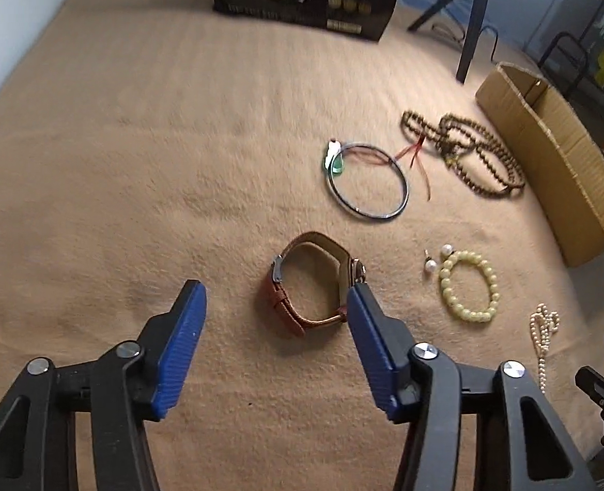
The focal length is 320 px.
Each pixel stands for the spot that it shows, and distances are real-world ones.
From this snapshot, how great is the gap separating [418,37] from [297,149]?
0.35m

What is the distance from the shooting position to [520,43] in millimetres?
1428

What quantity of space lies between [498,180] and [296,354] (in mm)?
260

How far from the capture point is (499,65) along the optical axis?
0.971 feet

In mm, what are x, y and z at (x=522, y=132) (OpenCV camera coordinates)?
(256, -118, 282)

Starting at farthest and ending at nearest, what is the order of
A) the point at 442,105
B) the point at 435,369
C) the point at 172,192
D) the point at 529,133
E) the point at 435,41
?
1. the point at 435,41
2. the point at 442,105
3. the point at 529,133
4. the point at 172,192
5. the point at 435,369

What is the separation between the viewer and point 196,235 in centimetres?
19.6

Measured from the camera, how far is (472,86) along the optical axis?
368 mm

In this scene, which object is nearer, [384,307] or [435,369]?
[435,369]

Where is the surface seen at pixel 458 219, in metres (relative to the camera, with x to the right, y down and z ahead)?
(0.134, -0.018, 0.249)

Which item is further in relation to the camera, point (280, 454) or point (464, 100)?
point (464, 100)

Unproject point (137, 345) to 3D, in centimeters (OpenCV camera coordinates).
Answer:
(-4.3, 2.8, 7.4)

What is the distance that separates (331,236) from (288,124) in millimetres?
105

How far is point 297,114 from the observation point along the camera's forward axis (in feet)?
0.85

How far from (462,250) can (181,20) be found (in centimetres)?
39.3

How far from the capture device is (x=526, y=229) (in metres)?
0.27

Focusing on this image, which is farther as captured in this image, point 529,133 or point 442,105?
point 442,105

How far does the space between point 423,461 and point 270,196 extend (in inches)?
7.63

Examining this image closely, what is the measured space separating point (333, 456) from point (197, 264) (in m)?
0.15

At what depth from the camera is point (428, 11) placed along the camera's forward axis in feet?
1.20

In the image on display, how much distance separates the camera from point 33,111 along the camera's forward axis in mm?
199

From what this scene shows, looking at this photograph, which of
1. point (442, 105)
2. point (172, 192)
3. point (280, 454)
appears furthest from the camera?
point (442, 105)

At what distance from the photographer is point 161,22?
287 mm
